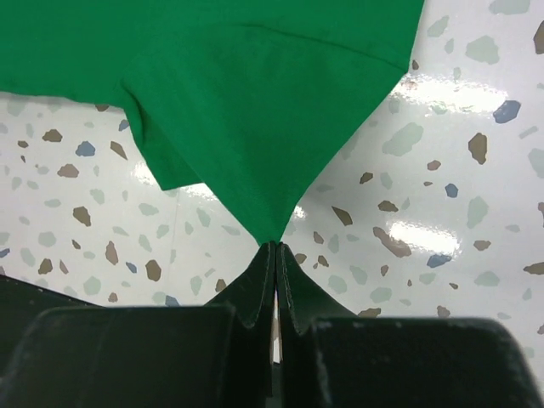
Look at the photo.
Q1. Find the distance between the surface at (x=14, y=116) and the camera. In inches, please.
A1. 10.8

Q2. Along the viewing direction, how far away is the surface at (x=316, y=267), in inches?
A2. 9.8

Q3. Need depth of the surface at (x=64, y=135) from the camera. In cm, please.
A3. 27.0

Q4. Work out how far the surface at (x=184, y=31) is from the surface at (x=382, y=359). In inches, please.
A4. 9.8

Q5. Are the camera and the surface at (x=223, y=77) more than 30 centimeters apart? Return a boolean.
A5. False

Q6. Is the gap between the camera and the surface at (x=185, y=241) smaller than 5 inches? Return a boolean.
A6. False

